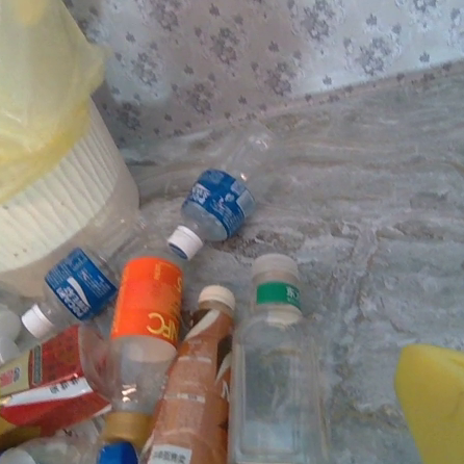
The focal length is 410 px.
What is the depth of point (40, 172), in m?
0.350
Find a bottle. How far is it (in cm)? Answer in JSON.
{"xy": [263, 438], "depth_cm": 24.3}
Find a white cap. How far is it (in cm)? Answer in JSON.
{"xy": [184, 240], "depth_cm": 39.7}
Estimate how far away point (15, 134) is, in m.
0.317
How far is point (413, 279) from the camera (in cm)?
33.3
